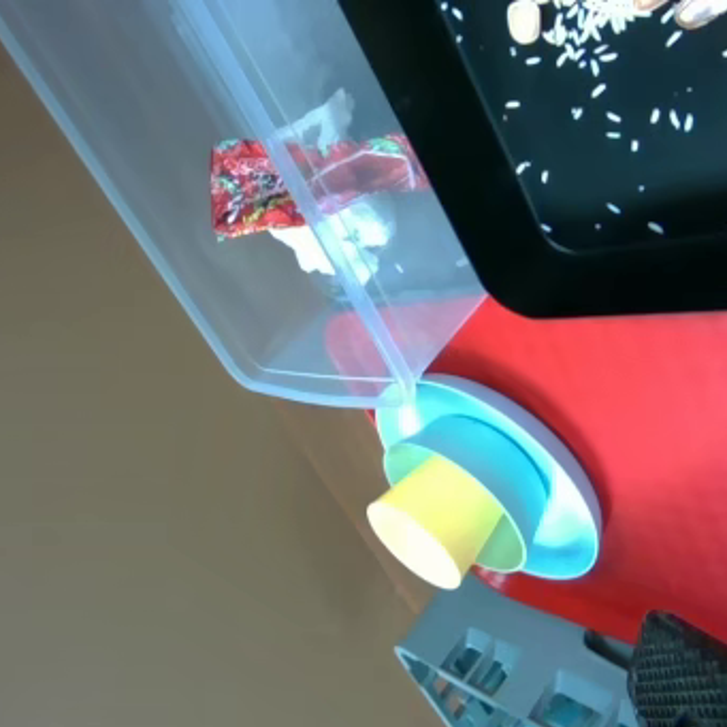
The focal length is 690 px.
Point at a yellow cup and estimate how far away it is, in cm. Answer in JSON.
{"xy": [435, 519], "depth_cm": 43.0}
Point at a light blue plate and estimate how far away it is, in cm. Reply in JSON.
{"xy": [563, 553], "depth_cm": 47.0}
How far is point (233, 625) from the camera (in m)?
0.732
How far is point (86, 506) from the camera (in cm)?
65.0
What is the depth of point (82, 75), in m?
0.396
